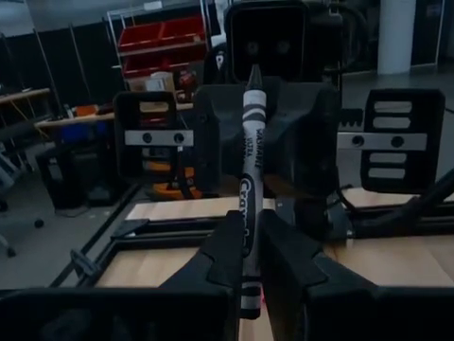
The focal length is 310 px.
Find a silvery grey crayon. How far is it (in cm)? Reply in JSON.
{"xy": [254, 96], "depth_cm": 11.2}
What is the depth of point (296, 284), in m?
0.07
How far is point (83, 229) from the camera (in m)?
2.38
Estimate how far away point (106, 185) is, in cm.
271.2
